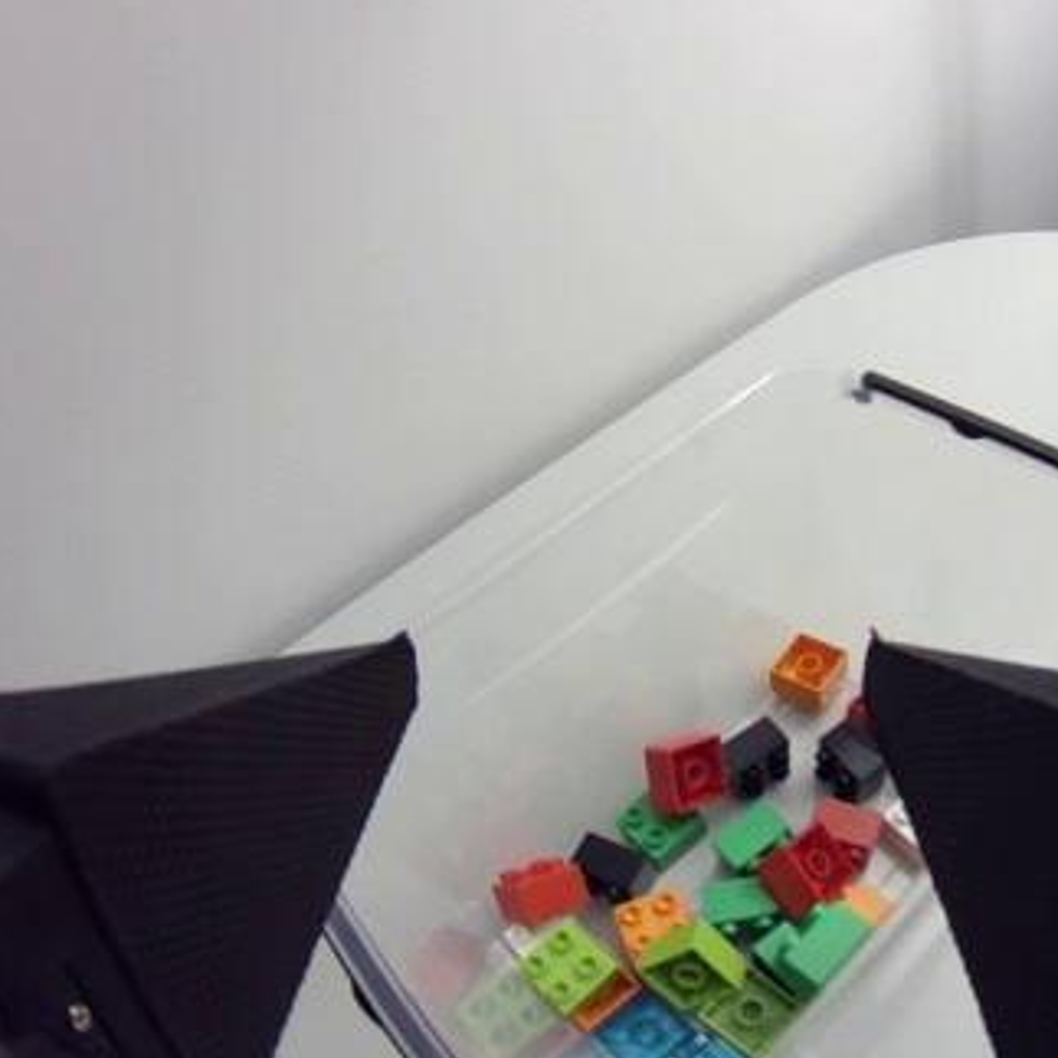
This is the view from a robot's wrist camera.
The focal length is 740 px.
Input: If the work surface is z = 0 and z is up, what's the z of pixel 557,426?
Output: 1.8 cm.
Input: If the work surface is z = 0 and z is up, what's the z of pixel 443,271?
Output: 18.1 cm.
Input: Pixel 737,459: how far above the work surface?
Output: 15.5 cm.
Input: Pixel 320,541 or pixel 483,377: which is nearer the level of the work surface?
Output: Pixel 320,541.
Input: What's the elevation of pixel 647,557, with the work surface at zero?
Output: 14.2 cm.
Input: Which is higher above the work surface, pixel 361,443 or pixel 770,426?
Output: Pixel 770,426.
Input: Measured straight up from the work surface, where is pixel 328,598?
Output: 0.0 cm.
